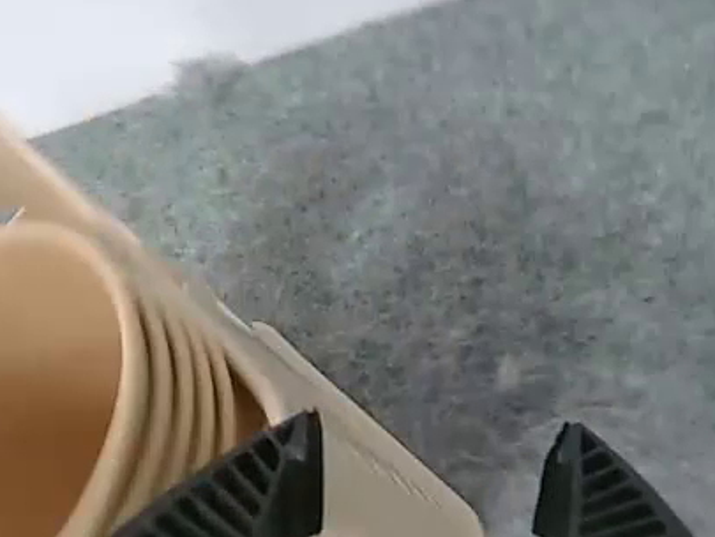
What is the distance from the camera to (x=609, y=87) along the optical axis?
0.323 metres

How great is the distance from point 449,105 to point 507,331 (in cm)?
10.8

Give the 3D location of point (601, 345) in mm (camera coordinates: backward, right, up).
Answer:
(-286, 87, -27)

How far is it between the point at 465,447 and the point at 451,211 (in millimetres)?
97

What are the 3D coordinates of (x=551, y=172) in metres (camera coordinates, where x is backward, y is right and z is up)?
(-0.319, 0.077, 0.038)

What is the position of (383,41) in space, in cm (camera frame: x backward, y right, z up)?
(-37.9, 1.2, 10.7)

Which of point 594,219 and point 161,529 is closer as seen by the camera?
point 161,529

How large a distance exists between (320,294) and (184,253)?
0.257ft

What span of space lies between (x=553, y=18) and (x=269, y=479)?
28.8 cm

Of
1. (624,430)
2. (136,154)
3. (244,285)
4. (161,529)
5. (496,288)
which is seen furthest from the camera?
(136,154)

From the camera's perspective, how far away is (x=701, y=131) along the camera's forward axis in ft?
0.990

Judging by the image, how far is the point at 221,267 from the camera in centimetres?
36.9

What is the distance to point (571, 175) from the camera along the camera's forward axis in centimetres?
31.5

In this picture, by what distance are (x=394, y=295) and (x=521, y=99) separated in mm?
98

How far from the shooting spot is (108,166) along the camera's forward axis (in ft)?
1.400

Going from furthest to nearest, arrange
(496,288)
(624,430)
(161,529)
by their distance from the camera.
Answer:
(496,288), (624,430), (161,529)

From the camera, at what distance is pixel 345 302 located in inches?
13.25

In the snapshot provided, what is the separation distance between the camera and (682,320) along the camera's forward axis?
0.279 m

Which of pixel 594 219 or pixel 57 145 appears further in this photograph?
pixel 57 145

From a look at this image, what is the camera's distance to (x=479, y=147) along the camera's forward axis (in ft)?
1.104

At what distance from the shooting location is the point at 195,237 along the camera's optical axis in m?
0.382

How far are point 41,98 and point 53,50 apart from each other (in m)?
0.039

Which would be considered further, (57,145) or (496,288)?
(57,145)
